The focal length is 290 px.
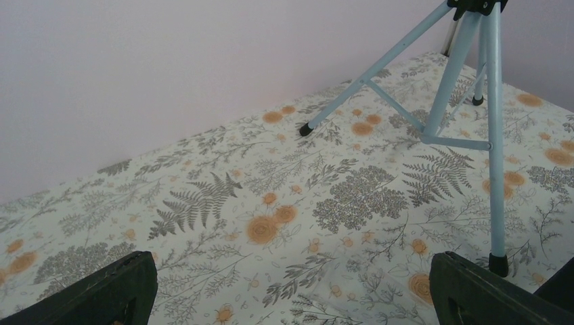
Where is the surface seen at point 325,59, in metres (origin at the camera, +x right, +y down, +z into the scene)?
(0.081, -0.219, 0.626)

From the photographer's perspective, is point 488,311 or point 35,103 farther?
point 35,103

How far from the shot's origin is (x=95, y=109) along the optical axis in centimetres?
45.9

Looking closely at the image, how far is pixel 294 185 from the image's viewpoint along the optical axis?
1.554ft

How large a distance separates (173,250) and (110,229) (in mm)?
112

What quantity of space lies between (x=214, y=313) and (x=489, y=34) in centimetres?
44.0

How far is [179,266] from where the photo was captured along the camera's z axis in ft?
1.260

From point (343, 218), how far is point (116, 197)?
364mm

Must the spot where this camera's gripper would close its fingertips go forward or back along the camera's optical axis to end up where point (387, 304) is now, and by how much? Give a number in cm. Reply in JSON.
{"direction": "forward", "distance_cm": 24.2}

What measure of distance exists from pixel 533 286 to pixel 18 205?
2.443ft

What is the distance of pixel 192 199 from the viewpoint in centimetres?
46.3

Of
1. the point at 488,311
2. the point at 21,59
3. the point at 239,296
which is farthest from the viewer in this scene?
the point at 21,59

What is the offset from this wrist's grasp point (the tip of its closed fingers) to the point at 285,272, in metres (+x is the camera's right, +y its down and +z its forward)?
(-0.005, 0.106, 0.276)

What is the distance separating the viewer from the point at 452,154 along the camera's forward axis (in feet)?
1.647

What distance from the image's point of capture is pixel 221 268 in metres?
0.379

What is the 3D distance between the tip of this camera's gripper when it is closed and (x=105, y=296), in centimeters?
5.3

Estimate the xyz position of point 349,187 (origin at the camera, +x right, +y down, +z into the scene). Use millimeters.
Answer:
(97, 41, 463)

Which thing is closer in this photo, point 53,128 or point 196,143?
point 53,128

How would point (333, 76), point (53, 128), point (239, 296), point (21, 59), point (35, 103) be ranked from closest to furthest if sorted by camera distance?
point (239, 296)
point (21, 59)
point (35, 103)
point (53, 128)
point (333, 76)

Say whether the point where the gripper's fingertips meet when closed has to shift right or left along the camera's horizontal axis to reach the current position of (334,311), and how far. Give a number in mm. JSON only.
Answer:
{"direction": "right", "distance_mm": 52}

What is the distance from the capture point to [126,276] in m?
0.080

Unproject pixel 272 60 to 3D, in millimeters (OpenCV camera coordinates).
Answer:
(-30, -194, 563)

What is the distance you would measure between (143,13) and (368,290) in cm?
47.7

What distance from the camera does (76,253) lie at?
40.5 centimetres

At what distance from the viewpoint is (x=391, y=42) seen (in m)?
0.694

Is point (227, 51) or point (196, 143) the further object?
point (196, 143)

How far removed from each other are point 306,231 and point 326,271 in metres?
0.062
